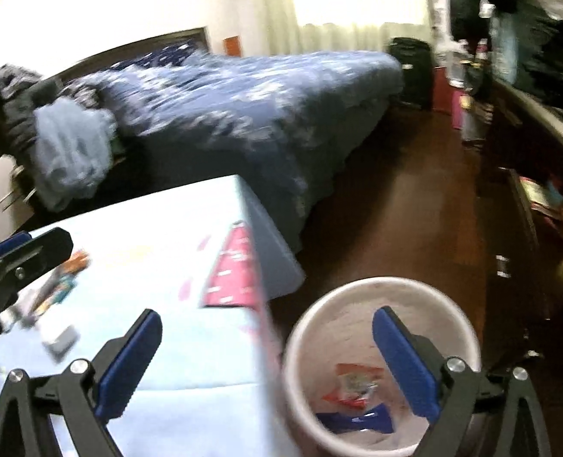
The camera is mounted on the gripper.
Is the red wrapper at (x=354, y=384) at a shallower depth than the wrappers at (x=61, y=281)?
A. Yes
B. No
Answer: B
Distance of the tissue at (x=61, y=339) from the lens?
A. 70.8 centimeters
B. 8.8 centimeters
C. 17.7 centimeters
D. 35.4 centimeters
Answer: C
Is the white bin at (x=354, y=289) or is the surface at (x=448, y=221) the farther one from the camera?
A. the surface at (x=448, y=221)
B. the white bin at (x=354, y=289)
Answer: A
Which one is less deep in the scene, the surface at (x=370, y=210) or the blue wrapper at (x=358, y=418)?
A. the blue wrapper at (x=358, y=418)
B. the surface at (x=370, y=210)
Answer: A
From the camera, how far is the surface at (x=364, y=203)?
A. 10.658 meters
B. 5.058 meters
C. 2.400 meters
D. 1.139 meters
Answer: D
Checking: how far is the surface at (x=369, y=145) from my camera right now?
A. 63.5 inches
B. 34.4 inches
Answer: A
